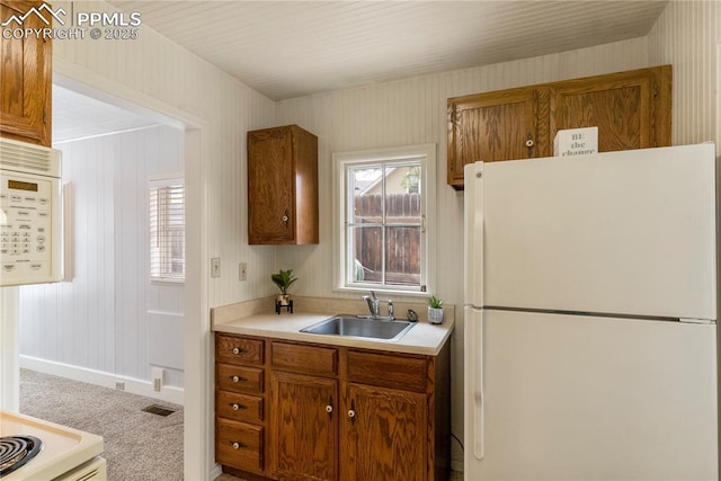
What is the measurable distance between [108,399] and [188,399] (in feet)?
5.58

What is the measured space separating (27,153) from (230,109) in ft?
4.90

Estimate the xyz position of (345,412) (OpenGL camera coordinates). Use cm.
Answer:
(-8, -91, -194)

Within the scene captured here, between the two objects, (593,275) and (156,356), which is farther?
(156,356)

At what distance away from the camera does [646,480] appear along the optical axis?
47.6 inches

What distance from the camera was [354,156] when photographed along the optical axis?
8.73ft

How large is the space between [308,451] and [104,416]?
2069 mm

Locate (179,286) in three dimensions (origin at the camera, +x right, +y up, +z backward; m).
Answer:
(-1.59, -0.41, -3.23)

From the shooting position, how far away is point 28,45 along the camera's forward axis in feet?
3.90

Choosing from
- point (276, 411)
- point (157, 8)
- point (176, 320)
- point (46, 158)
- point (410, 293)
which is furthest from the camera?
point (176, 320)

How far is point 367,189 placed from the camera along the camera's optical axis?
2.73m

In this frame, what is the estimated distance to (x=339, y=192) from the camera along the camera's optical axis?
8.91ft

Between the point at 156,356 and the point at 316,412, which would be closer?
the point at 316,412

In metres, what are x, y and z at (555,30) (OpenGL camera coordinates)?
(1.04, 1.11, -1.95)

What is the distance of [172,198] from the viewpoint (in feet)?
10.8

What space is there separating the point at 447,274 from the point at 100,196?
11.4ft

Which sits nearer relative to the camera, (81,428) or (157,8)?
(157,8)

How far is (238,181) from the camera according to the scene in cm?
254

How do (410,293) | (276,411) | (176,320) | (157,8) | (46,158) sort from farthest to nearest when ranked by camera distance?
(176,320) → (410,293) → (276,411) → (157,8) → (46,158)

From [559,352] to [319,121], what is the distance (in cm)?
222

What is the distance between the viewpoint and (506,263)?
4.50ft

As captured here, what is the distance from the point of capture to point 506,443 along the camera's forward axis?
1364 mm

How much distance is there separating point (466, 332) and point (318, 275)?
1.53 metres
